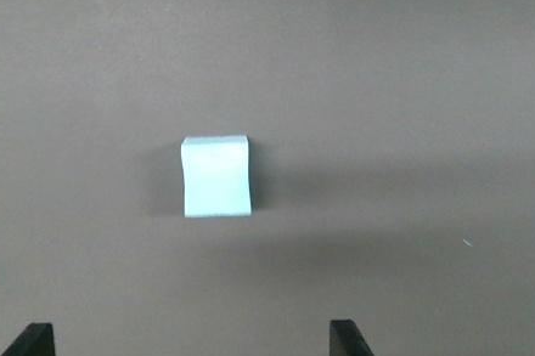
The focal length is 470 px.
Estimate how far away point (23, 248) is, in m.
0.477
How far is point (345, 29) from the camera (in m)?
0.433
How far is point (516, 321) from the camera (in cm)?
48.8
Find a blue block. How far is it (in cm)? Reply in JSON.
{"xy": [215, 162], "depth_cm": 39.6}
